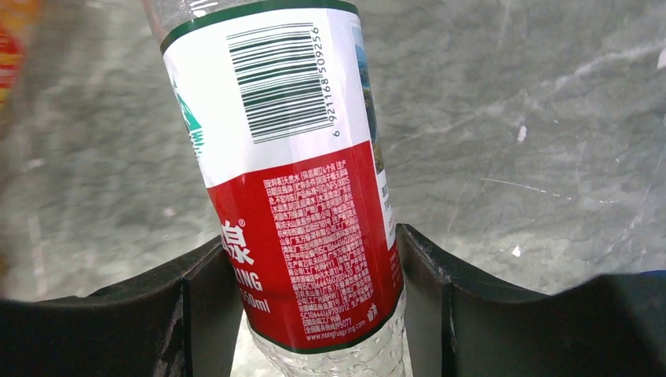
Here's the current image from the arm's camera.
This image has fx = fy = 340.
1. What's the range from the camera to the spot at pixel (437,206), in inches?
It's 7.9 inches away.
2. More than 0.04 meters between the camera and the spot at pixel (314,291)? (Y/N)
Y
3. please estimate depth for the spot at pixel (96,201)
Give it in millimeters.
The spot at pixel (96,201) sits about 243 millimeters away.
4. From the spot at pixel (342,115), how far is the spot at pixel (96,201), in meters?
Estimated: 0.232 meters.
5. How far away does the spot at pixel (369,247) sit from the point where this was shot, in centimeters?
10.1 centimeters from the camera.
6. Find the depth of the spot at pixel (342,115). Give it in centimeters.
The camera is 9.4 centimeters from the spot at pixel (342,115).
